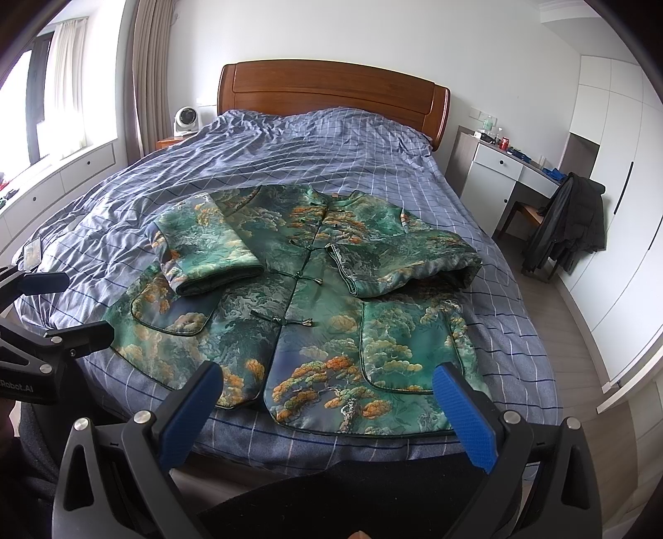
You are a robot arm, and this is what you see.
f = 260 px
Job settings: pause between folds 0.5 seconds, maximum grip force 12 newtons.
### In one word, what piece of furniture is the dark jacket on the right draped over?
Chair

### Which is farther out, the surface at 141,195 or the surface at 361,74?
the surface at 361,74

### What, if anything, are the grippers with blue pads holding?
The grippers do not appear to be holding anything.

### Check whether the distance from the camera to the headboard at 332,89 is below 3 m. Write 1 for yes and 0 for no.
1

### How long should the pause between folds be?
The pause between folds should be 0.5 seconds.

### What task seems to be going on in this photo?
A patterned green jacket is being folded.

